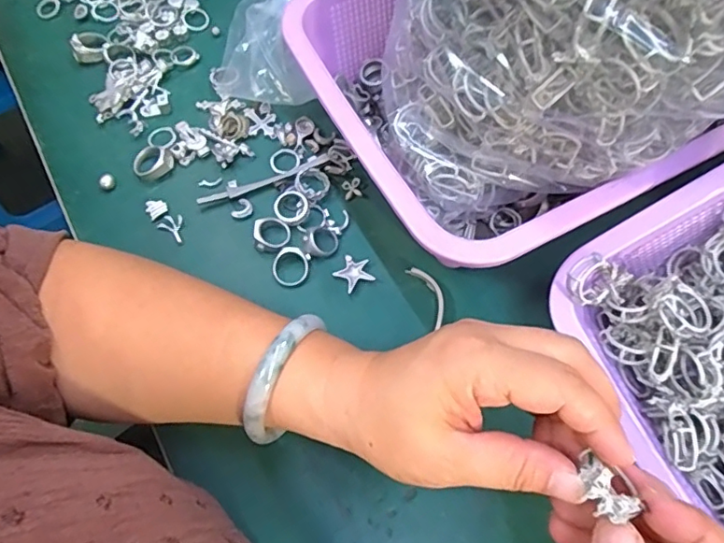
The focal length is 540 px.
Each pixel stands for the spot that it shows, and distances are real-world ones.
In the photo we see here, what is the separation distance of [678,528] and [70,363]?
0.27 metres

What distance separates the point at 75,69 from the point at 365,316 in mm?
304

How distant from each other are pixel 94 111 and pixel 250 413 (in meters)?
0.28

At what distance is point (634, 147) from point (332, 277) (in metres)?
0.18

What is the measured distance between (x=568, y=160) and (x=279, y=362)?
0.592 ft

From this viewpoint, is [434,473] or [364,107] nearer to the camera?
[434,473]

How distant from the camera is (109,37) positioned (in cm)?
42.2

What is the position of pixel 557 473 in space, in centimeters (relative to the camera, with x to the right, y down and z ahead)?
(7.6, 7.9, 21.4)

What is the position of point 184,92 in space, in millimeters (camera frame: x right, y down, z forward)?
(-138, -138, 410)

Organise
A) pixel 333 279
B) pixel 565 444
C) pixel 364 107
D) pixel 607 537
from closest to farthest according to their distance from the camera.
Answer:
pixel 607 537 < pixel 565 444 < pixel 333 279 < pixel 364 107

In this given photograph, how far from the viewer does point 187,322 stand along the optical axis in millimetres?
264

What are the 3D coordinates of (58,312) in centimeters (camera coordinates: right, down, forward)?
(-14.9, 2.0, 25.9)

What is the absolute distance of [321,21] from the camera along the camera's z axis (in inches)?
14.15

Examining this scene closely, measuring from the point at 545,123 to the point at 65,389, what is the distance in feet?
0.88

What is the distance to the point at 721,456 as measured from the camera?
26.3 cm

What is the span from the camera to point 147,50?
0.42m

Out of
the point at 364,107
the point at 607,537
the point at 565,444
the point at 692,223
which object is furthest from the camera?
the point at 364,107

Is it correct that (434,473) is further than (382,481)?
No

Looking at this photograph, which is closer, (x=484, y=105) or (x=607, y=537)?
(x=607, y=537)

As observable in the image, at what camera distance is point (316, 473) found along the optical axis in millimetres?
301

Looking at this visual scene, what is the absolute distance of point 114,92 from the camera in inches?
15.45

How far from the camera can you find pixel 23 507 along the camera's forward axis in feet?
0.59

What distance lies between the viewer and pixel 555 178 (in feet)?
0.97
